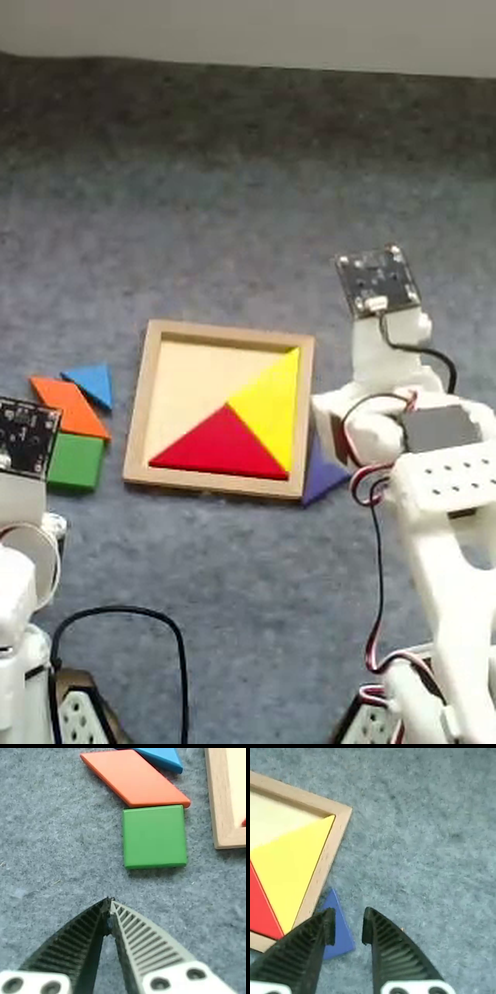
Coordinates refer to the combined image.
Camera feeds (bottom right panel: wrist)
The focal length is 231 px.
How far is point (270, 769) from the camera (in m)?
0.180
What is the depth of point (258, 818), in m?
0.176
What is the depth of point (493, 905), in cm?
17.5
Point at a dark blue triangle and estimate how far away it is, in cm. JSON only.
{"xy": [340, 925], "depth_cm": 16.6}
